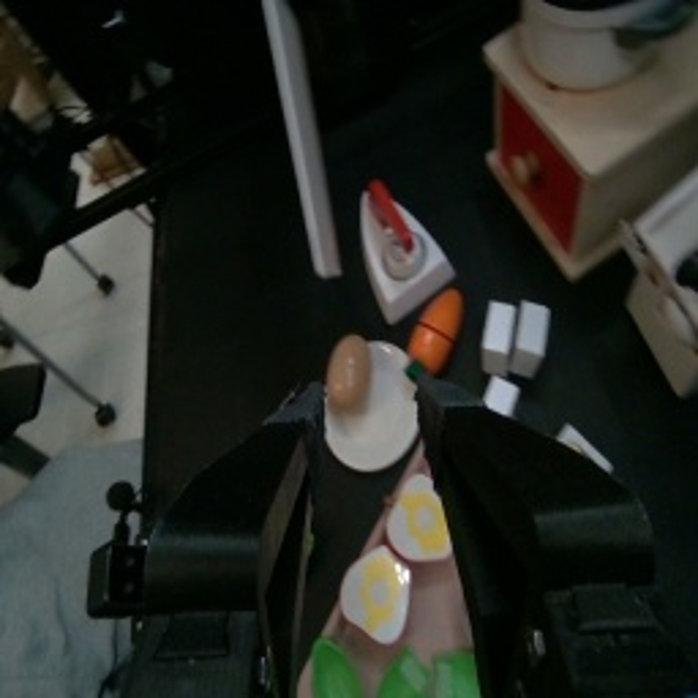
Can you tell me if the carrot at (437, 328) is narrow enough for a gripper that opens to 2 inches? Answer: yes
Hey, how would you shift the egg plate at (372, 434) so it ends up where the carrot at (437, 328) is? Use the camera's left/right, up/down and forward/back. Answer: right: 2.3 inches; up: 3.0 inches; back: 0.5 inches
